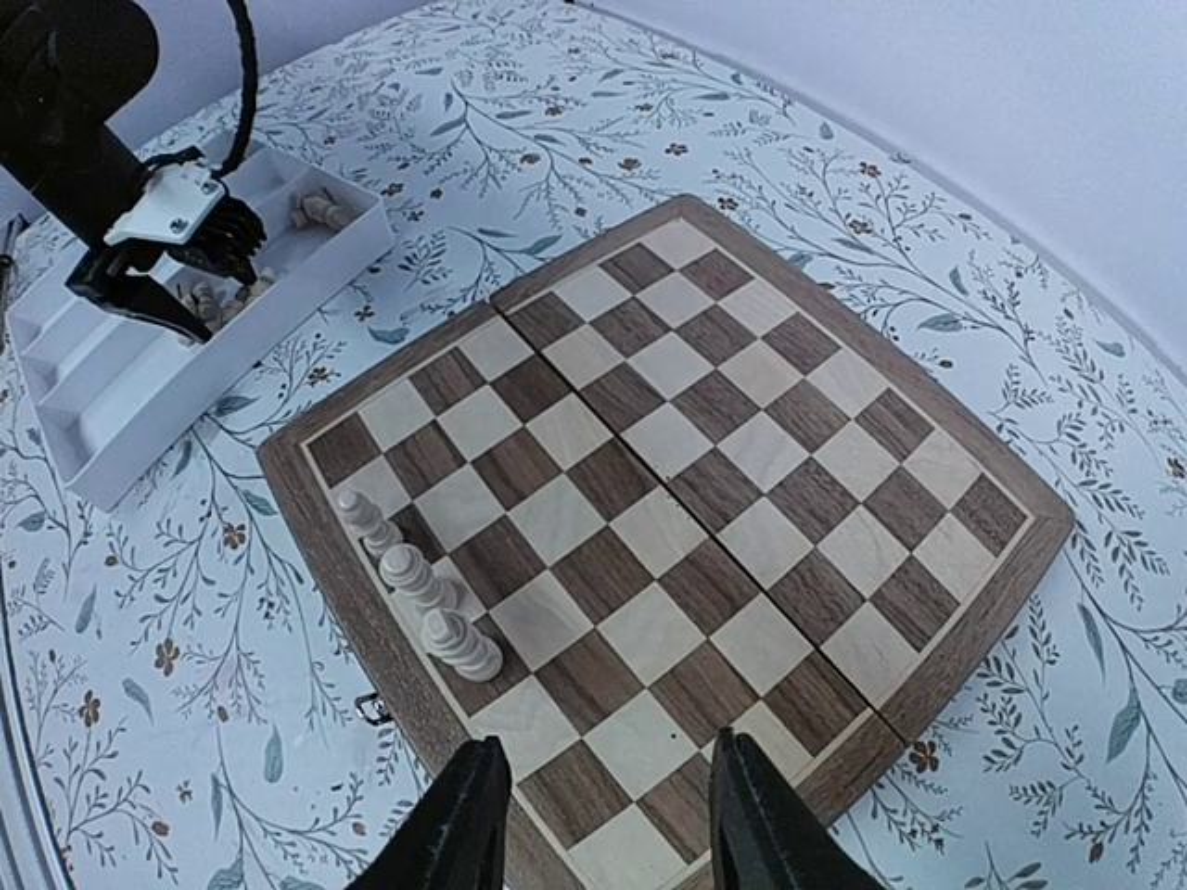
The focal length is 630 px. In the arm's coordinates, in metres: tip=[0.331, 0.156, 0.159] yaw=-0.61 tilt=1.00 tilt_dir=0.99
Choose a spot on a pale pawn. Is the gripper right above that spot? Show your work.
Pale pawn: at (451, 638)
Going straight down, the gripper lands at: (620, 780)
Gap right in the image ≈ -0.051 m
Gap up in the image ≈ 0.042 m
Image right, in the arm's axes = (cos(yaw), sin(yaw)) = (cos(-0.61), sin(-0.61)) = (0.820, -0.573)
Image up, in the arm's axes = (-sin(yaw), cos(yaw)) = (0.573, 0.820)
Move = gap right * image right + gap up * image up = -0.051 * (0.820, -0.573) + 0.042 * (0.573, 0.820) = (-0.018, 0.064) m
New position = tip + move = (0.331, 0.156) + (-0.018, 0.064) = (0.313, 0.220) m
Length of the move = sqrt((-0.018)^2 + 0.064^2) = 0.066 m
Lined up (within 0.02 m)? 0.066 >= 0.02, so no
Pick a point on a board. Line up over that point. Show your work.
Board: at (711, 510)
Going straight down, the gripper lands at: (620, 780)
Gap right in the image ≈ 0.040 m
Gap up in the image ≈ 0.104 m
Image right, in the arm's axes = (cos(yaw), sin(yaw)) = (cos(-0.61), sin(-0.61)) = (0.820, -0.573)
Image up, in the arm's axes = (-sin(yaw), cos(yaw)) = (0.573, 0.820)
Move = gap right * image right + gap up * image up = 0.040 * (0.820, -0.573) + 0.104 * (0.573, 0.820) = (0.092, 0.062) m
New position = tip + move = (0.331, 0.156) + (0.092, 0.062) = (0.423, 0.218) m
Length of the move = sqrt(0.092^2 + 0.062^2) = 0.111 m
Lined up already (within 0.02 m)? 0.111 >= 0.02, so no
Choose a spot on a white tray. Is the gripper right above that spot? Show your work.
White tray: at (117, 388)
Going straight down, the gripper lands at: (620, 780)
Gap right in the image ≈ -0.335 m
Gap up in the image ≈ 0.215 m
Image right, in the arm's axes = (cos(yaw), sin(yaw)) = (cos(-0.61), sin(-0.61)) = (0.820, -0.573)
Image up, in the arm's axes = (-sin(yaw), cos(yaw)) = (0.573, 0.820)
Move = gap right * image right + gap up * image up = -0.335 * (0.820, -0.573) + 0.215 * (0.573, 0.820) = (-0.152, 0.368) m
New position = tip + move = (0.331, 0.156) + (-0.152, 0.368) = (0.179, 0.524) m
Length of the move = sqrt((-0.152)^2 + 0.368^2) = 0.398 m
Lined up (within 0.02 m)? 0.398 >= 0.02, so no
